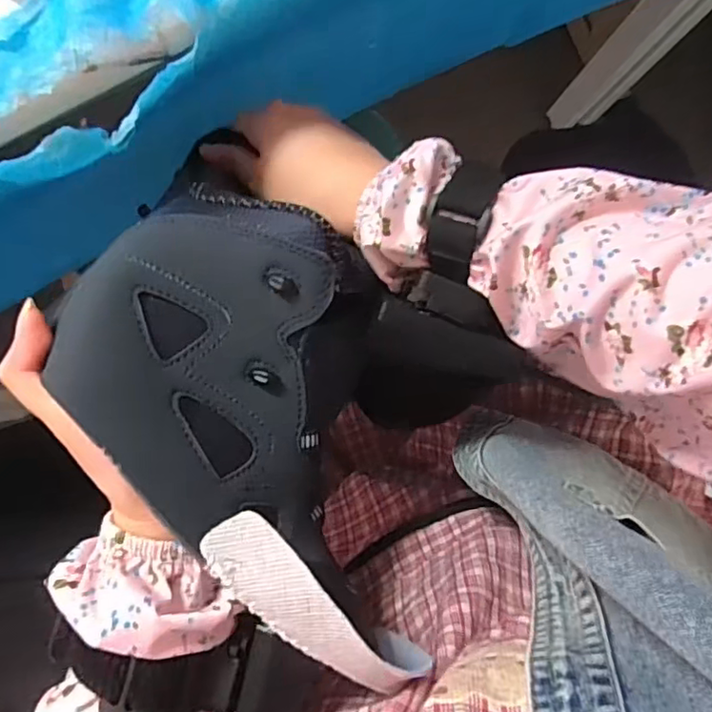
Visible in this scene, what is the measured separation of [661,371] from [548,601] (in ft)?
0.343

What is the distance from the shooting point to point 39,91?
0.249m

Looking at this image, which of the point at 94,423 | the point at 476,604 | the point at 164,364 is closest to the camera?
the point at 94,423

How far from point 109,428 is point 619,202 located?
214 mm

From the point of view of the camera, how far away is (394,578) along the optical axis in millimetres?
378

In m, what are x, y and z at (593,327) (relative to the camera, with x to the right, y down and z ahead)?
(0.093, -0.011, 0.237)

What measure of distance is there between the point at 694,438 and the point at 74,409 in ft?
0.834

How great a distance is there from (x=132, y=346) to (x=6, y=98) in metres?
0.117

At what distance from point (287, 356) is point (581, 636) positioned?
15.8 cm

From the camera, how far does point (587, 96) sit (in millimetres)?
840

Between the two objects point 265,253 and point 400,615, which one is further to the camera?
point 400,615

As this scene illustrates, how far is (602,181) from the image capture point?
9.24 inches

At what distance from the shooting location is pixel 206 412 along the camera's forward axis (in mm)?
256

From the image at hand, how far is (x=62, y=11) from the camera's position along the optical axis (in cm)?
24.5

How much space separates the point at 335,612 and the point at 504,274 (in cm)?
14.9

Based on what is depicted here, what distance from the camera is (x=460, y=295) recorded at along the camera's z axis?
27.0 cm

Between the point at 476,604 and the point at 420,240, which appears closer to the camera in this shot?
the point at 420,240

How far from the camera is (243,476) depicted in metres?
0.259

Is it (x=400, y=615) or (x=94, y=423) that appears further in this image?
(x=400, y=615)

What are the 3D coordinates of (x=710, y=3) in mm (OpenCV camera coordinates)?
(396, -394, 665)

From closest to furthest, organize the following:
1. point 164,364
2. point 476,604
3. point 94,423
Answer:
point 94,423 < point 164,364 < point 476,604

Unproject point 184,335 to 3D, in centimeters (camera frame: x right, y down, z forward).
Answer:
(-7.2, -0.9, 25.5)

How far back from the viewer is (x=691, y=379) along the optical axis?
0.708ft
